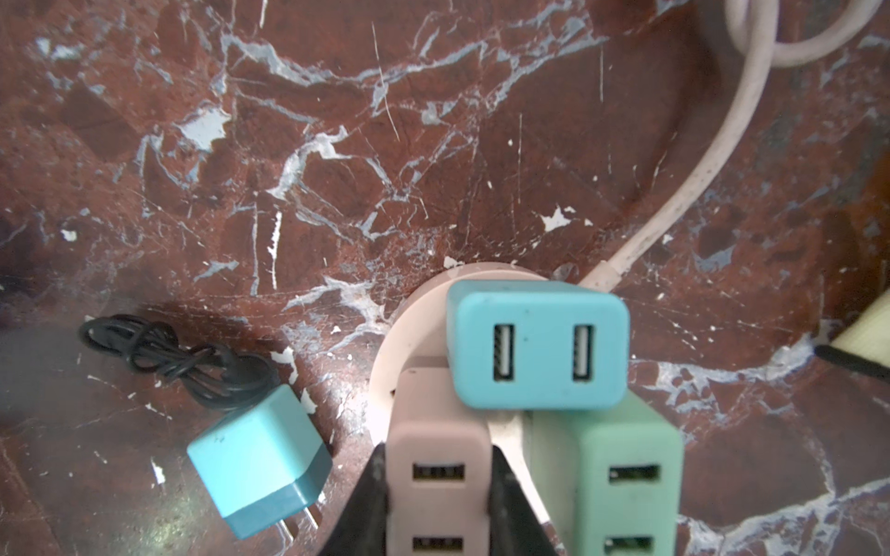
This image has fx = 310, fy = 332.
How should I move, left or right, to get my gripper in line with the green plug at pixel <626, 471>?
Right
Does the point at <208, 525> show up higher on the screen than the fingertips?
No
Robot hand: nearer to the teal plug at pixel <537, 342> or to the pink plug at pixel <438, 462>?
The pink plug
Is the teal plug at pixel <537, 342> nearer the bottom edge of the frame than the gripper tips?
No
